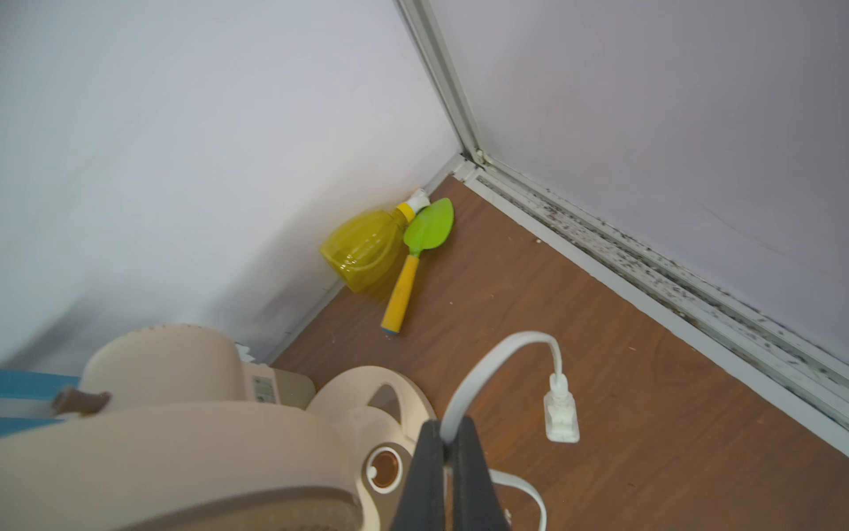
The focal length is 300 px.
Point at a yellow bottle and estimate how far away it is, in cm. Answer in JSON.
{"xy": [361, 248], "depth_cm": 41.0}
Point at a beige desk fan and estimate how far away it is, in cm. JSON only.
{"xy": [199, 441], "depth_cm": 12.6}
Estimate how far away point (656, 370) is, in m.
0.27
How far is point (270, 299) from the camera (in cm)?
45.7
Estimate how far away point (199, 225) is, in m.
0.35
